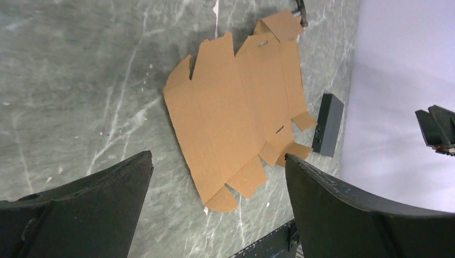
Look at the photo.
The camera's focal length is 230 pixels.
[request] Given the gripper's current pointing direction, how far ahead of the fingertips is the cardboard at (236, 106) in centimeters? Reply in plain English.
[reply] About 17.8 centimeters.
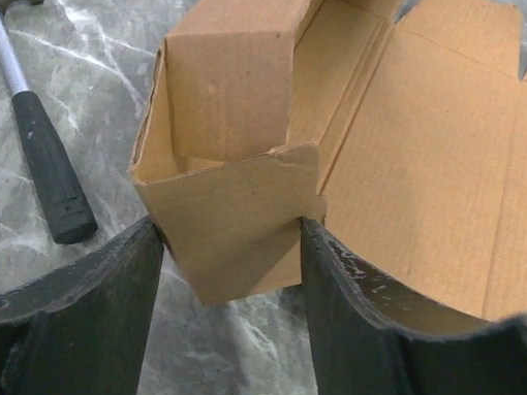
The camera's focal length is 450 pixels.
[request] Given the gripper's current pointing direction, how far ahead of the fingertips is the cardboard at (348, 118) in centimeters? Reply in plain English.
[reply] About 10.2 centimeters.
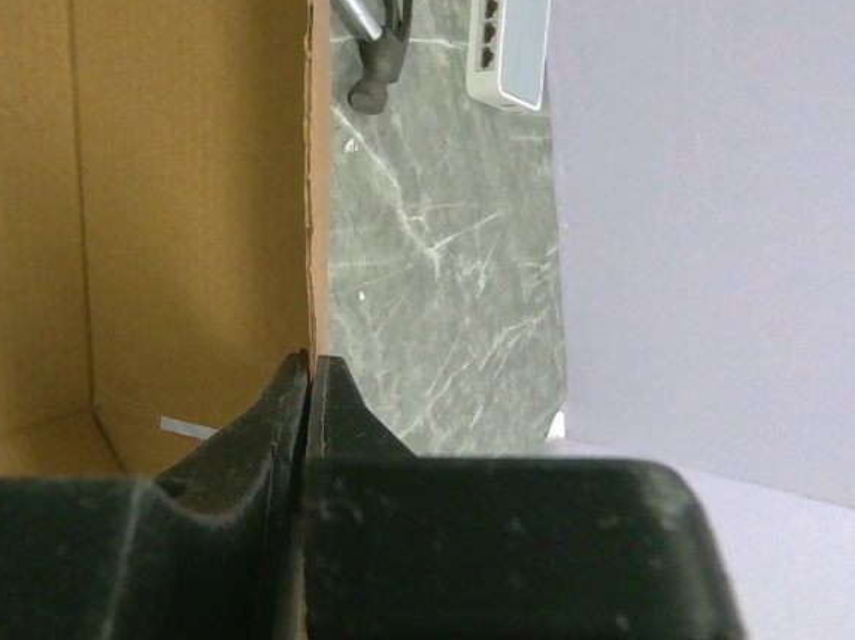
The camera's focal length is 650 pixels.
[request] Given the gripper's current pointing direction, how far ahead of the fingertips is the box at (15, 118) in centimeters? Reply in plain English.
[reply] About 7.5 centimeters.
